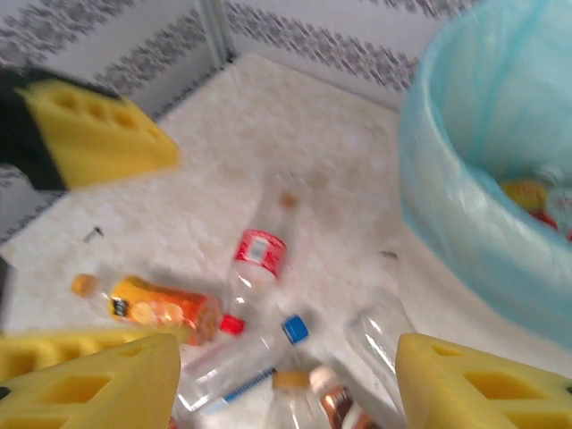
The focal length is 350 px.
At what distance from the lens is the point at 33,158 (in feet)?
0.521

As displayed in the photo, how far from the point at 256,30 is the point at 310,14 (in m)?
0.156

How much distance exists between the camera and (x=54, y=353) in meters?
0.101

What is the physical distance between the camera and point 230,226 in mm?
541

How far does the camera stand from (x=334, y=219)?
0.521 meters

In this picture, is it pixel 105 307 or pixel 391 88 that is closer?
pixel 105 307

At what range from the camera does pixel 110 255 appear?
543 mm

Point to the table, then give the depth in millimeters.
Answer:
(295, 151), 603 millimeters

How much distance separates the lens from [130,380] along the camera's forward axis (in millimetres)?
67

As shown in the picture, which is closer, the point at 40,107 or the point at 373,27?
the point at 40,107

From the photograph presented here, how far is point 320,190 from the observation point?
1.811 feet

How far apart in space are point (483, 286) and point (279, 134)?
483 millimetres

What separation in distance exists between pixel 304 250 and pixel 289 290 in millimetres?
61

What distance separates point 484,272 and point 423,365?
14.3cm

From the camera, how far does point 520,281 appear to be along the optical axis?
0.178 m

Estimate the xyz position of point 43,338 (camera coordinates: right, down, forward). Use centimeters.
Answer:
(-7.1, 3.5, 10.1)

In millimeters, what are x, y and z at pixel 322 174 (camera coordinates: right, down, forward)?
(58, -70, 569)

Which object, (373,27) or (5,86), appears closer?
(5,86)
